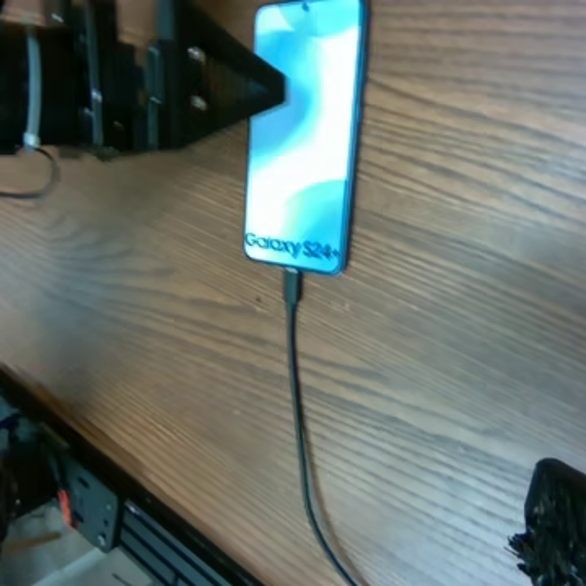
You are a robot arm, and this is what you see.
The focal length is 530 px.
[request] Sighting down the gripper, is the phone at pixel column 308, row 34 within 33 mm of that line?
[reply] Nope.
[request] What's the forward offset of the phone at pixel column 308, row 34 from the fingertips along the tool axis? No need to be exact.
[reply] Approximately 265 mm.
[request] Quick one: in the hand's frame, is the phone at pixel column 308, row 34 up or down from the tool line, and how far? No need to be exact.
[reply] Up 79 mm.
